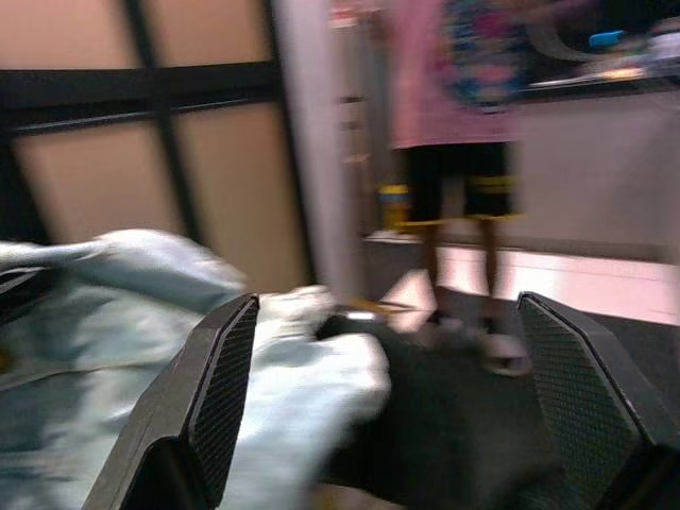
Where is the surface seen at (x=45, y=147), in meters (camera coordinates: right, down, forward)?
(-0.530, -0.184, 0.770)

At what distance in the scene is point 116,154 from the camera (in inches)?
32.80

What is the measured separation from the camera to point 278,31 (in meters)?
1.039

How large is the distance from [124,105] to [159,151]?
10.4cm

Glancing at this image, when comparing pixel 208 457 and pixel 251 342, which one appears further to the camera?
pixel 251 342

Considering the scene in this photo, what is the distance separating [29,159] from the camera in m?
0.757

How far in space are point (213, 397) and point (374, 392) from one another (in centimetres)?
26.5

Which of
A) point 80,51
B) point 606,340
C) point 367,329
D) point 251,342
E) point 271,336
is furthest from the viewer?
point 80,51

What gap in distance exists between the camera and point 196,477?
0.070 m

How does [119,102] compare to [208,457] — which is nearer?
[208,457]

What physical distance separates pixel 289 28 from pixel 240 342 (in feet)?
3.723

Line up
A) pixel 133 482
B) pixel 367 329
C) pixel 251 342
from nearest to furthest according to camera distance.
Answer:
pixel 133 482 < pixel 251 342 < pixel 367 329

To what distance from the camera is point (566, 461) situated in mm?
85

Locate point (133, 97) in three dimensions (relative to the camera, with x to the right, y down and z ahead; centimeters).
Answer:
(-40.8, -30.1, 84.5)

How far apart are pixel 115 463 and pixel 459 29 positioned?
3.935 feet

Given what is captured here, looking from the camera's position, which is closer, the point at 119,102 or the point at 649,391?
the point at 649,391

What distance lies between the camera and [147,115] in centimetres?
86.2

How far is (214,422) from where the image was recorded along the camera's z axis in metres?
0.076

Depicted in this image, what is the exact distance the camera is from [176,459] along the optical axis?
0.219 ft

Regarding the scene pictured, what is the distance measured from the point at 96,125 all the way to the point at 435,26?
81.7cm

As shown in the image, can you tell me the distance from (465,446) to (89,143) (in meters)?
0.814

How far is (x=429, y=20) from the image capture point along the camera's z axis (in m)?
1.075

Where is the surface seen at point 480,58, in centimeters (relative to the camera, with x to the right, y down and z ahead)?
(35.2, -47.8, 107.4)
